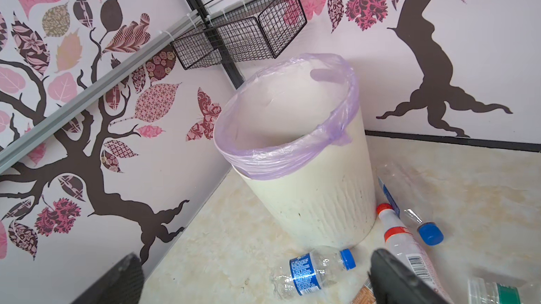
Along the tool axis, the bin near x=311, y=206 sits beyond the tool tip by 9 in.
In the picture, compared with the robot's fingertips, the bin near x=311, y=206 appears higher.
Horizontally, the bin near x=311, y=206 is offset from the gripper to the right.
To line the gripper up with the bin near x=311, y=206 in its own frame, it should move 4 in right and 7 in down.
